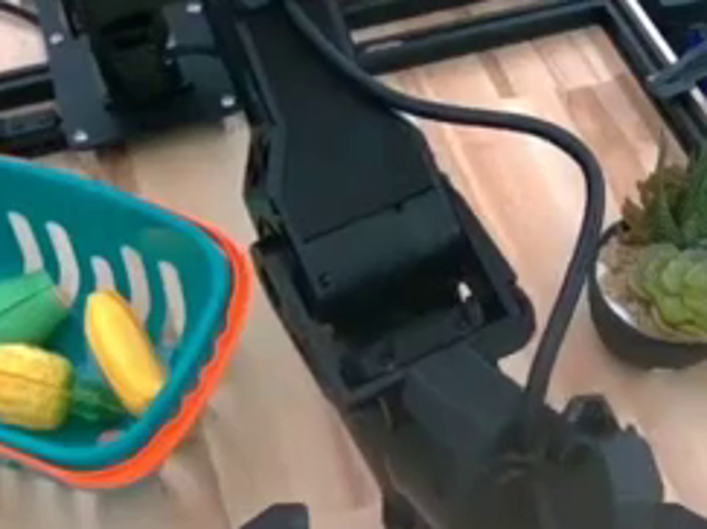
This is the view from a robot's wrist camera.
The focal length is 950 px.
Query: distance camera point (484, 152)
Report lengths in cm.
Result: ~70.8 centimeters.
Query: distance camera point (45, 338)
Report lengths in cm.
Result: ~58.3 centimeters.
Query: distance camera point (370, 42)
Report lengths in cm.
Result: ~76.6 centimeters.
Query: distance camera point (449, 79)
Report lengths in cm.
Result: ~75.2 centimeters.
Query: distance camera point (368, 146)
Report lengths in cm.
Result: ~34.0 centimeters.
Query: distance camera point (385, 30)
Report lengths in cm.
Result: ~77.7 centimeters.
